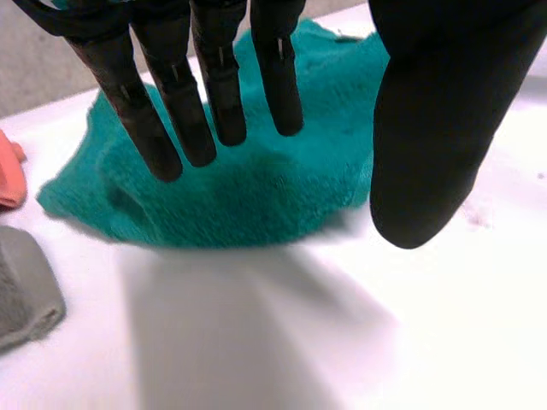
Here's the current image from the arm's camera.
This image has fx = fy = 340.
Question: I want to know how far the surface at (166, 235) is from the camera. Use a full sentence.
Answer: The z-distance from the camera to the surface at (166, 235) is 216 mm.

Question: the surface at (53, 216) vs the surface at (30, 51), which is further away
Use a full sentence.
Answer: When the surface at (53, 216) and the surface at (30, 51) are compared by camera distance, the farther is the surface at (30, 51).

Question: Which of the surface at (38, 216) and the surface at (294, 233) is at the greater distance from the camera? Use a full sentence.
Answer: Of the pair the surface at (38, 216) and the surface at (294, 233), the one farther out is the surface at (38, 216).

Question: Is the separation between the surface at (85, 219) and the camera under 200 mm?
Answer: nope

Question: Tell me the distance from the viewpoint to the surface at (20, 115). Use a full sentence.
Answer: Along the camera's viewing axis, the surface at (20, 115) is 583 mm out.

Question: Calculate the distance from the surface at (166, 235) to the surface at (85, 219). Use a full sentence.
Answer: The surface at (166, 235) and the surface at (85, 219) sit about 73 mm from each other.

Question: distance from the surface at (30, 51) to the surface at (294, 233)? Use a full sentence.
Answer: Between the surface at (30, 51) and the surface at (294, 233), the distance is 632 mm.

